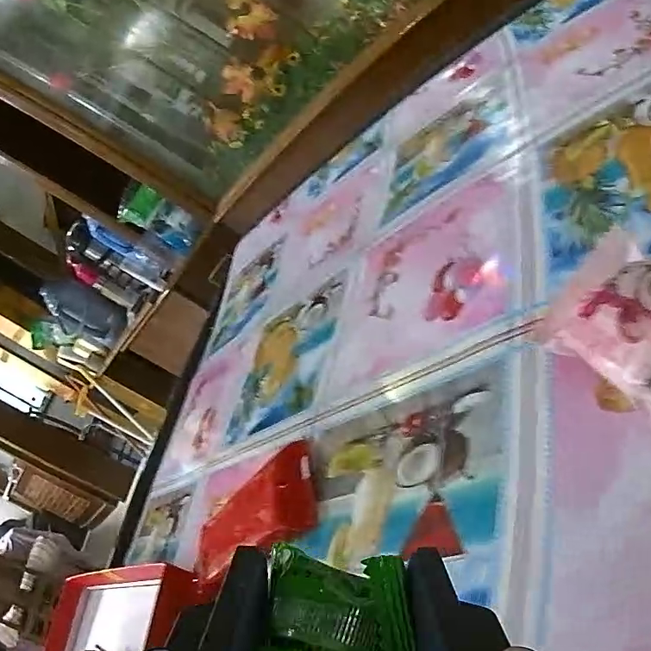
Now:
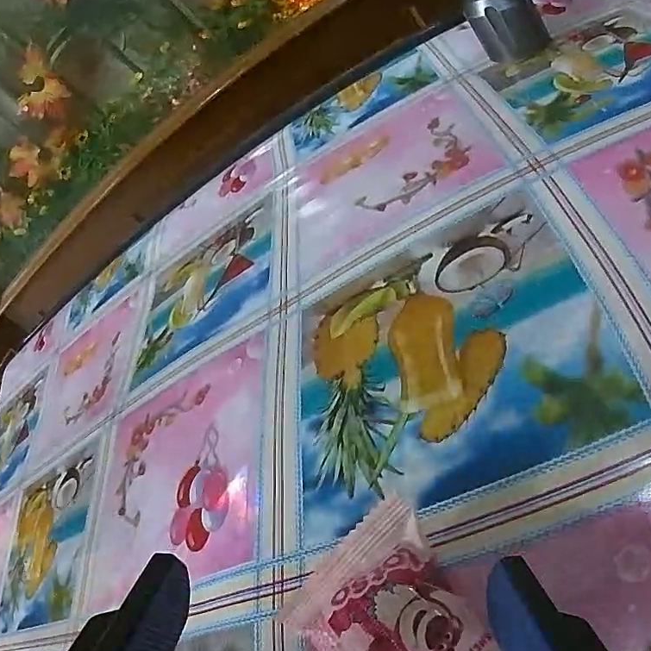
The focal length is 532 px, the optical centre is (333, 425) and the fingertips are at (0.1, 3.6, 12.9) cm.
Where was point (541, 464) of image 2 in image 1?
out of view
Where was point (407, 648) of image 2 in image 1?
[647, 308]
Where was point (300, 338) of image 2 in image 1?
[540, 164]
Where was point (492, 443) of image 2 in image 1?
out of view
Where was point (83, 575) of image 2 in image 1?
[328, 371]
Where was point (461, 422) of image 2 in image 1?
out of view
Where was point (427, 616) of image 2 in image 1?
out of view
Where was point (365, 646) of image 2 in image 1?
[614, 317]
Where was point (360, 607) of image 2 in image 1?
[606, 293]
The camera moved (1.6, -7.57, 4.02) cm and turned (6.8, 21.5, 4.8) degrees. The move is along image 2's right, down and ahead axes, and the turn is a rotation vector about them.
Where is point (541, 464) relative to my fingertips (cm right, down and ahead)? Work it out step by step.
Same point in image 1: out of view, so can't triangulate
Estimated depth ≈ 14.8 cm
Right of the camera ≈ 6.1 cm
Down from the camera ≈ 1.1 cm
Offset = (right, down, depth) − fingertips = (6.1, 1.1, 14.8) − (0.1, 3.6, 12.9) = (6.0, -2.5, 1.9) cm
Between the fingers? no
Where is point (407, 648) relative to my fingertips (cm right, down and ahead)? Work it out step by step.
Same point in image 1: (647, 308)
Lens distortion: too large to triangulate
Estimated depth ≈ 12.0 cm
Right of the camera ≈ 1.8 cm
Down from the camera ≈ 5.4 cm
Offset = (right, down, depth) − fingertips = (1.8, 5.4, 12.0) − (0.1, 3.6, 12.9) = (1.7, 1.8, -0.9) cm
Between the fingers? maybe
